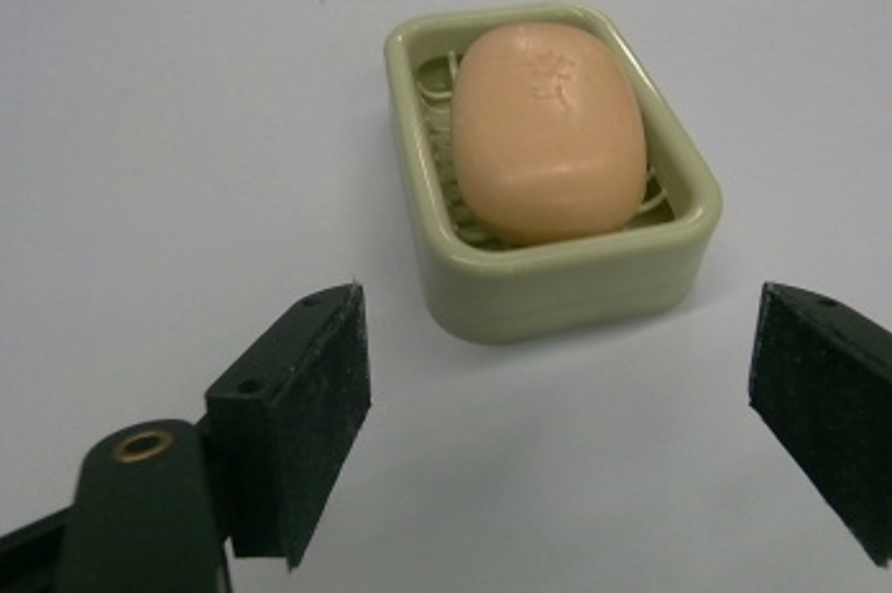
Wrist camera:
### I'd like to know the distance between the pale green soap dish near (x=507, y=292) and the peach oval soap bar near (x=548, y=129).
approximately 45 millimetres

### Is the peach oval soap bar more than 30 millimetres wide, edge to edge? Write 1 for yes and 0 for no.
1

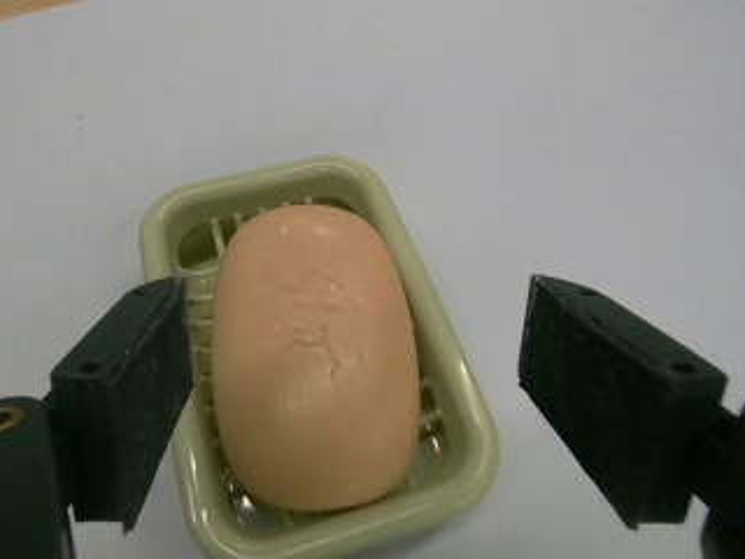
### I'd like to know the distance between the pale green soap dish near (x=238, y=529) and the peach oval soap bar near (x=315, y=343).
approximately 50 millimetres

